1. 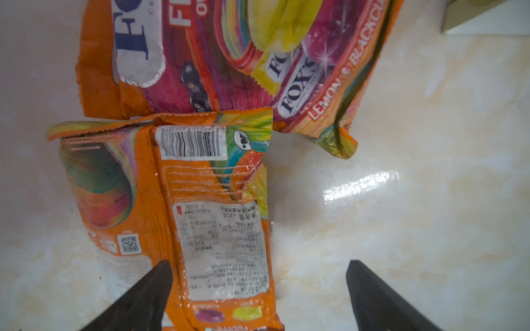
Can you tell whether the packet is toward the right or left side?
Left.
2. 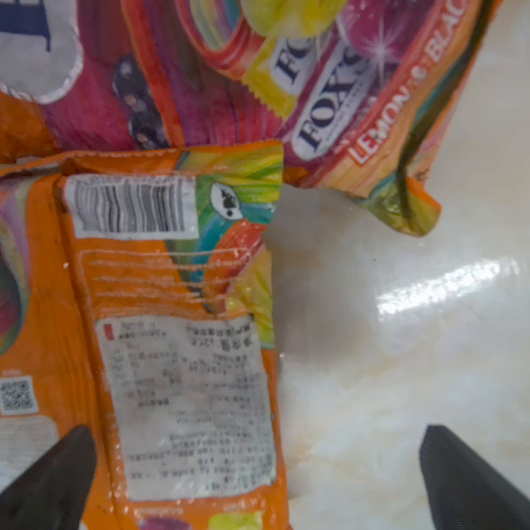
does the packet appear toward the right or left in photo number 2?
Left.
